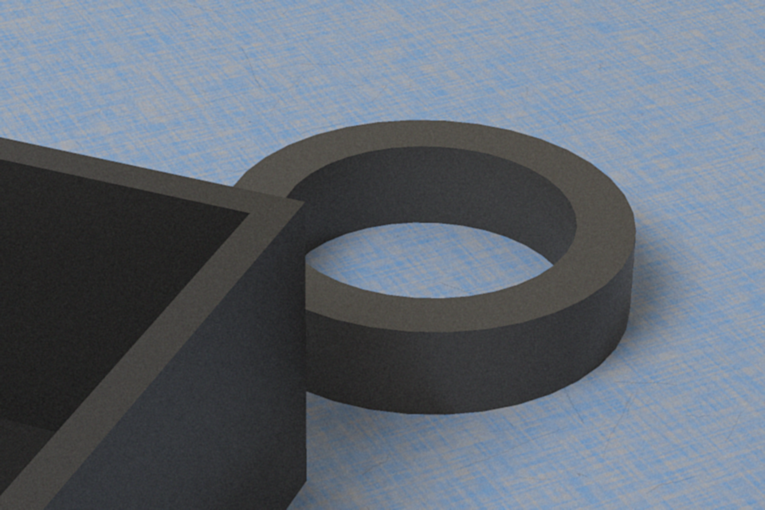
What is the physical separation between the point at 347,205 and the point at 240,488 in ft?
0.483

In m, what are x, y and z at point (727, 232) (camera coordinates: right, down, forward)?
(0.094, -0.006, 0.650)

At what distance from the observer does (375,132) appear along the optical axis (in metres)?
0.646

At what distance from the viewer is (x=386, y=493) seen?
0.548 meters

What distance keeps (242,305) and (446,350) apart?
0.088 meters

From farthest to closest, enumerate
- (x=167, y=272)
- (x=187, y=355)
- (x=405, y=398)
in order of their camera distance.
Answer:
(x=405, y=398), (x=167, y=272), (x=187, y=355)

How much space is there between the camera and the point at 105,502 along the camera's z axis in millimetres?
445

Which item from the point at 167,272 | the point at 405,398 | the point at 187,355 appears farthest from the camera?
the point at 405,398

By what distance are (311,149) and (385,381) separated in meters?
0.091

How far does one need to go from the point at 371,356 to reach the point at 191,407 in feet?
0.326

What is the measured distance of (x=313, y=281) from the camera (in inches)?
22.88

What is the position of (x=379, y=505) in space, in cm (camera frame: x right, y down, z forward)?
(-0.1, 5.7, 54.5)

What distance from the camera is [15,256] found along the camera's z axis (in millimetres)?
540

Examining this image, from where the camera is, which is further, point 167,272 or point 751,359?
point 751,359

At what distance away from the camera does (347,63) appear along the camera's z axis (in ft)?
2.409

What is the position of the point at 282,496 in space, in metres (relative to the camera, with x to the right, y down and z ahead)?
(-0.023, 0.055, 0.538)

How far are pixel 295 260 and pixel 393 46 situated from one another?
240 mm

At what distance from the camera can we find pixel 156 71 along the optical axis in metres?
0.728

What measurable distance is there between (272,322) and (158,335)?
46 millimetres

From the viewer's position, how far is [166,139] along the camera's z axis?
2.268 feet

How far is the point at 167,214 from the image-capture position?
20.37 inches

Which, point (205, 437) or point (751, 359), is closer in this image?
point (205, 437)
